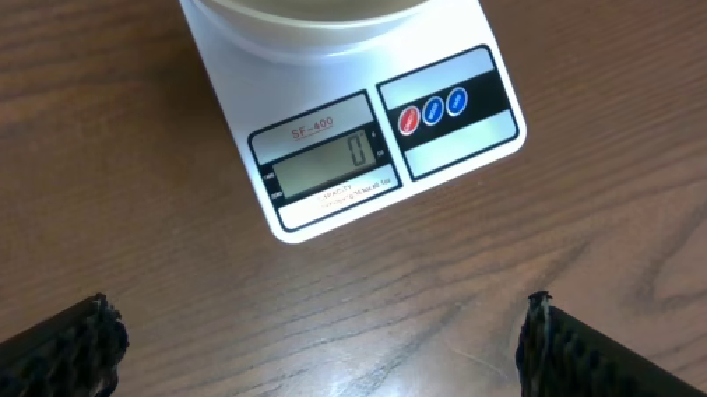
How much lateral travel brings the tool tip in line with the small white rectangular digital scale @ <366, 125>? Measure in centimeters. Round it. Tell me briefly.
2 cm right.
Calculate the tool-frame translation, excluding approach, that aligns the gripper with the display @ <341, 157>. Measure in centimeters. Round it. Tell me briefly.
You'd move 1 cm right and 3 cm down.
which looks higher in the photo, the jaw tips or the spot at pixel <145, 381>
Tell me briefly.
The jaw tips are higher in the photo.
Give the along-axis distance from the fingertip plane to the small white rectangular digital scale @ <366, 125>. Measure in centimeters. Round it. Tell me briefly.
Something like 16 cm.
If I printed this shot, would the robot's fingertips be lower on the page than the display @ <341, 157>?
Yes.
